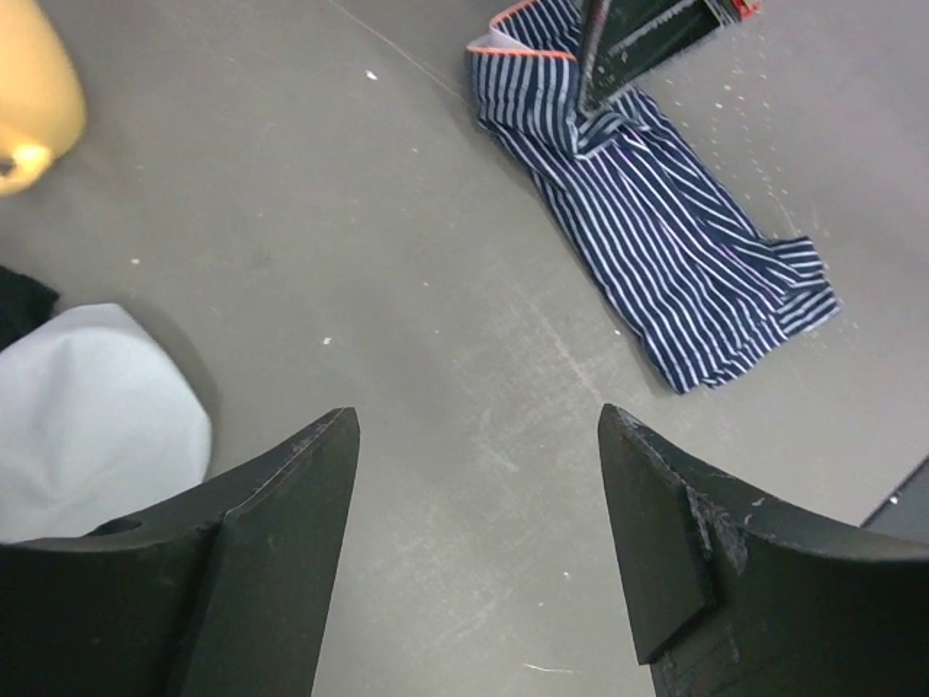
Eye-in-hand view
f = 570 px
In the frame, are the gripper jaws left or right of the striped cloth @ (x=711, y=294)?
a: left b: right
a
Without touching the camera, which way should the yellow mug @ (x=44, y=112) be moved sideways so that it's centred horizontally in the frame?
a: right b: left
a
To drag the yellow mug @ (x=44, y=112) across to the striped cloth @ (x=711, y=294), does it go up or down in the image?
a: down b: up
a
